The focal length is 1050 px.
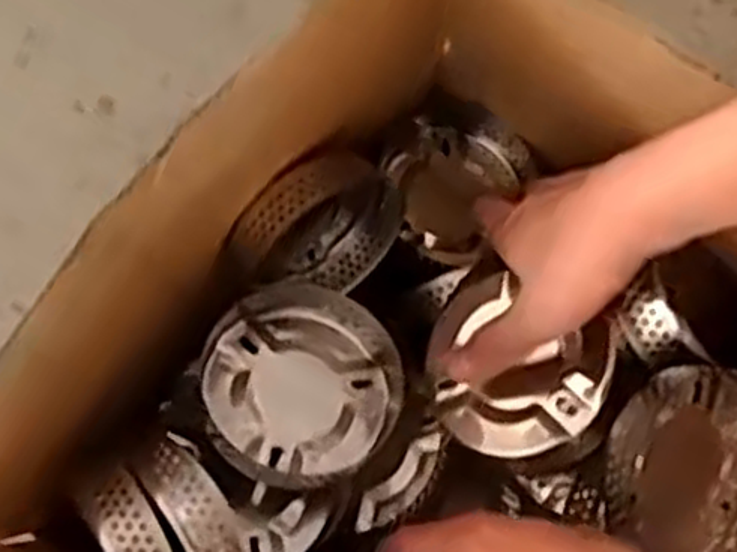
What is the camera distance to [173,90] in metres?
0.94

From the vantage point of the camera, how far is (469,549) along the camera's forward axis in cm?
46.9

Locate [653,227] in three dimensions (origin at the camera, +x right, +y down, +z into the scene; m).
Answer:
(0.111, -0.019, 0.406)

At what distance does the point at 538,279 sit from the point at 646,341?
0.353 feet

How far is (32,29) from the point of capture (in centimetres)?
97.8

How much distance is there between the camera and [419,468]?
1.960ft

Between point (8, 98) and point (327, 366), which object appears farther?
point (8, 98)

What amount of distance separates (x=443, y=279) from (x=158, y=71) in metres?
0.44

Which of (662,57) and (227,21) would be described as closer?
(662,57)

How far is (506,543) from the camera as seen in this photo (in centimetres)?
45.8

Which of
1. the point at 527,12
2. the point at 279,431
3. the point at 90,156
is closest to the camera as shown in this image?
the point at 527,12

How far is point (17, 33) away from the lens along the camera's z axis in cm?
97.7

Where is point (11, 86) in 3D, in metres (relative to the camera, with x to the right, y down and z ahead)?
(-0.328, -0.174, 0.963)

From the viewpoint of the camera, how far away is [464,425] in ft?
1.75

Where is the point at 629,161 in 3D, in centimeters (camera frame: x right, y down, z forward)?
(10.2, -4.5, 40.7)

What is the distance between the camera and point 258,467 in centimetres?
53.6

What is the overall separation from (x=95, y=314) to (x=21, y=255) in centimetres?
48.7

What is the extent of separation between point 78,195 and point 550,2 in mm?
556

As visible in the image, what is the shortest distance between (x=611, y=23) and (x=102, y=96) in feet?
1.98

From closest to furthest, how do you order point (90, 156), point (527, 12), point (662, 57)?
point (662, 57) < point (527, 12) < point (90, 156)

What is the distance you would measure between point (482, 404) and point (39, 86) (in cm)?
60.6

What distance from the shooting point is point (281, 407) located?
560mm

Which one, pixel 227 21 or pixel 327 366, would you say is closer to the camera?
pixel 327 366
